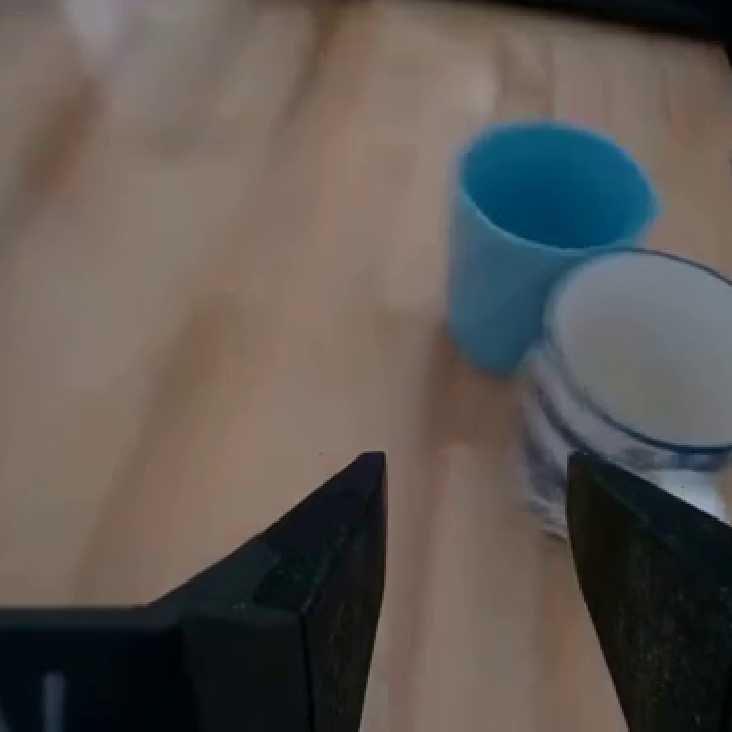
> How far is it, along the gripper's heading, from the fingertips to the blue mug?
about 9.4 in
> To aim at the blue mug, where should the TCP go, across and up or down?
right: 2.1 in, up: 0.8 in
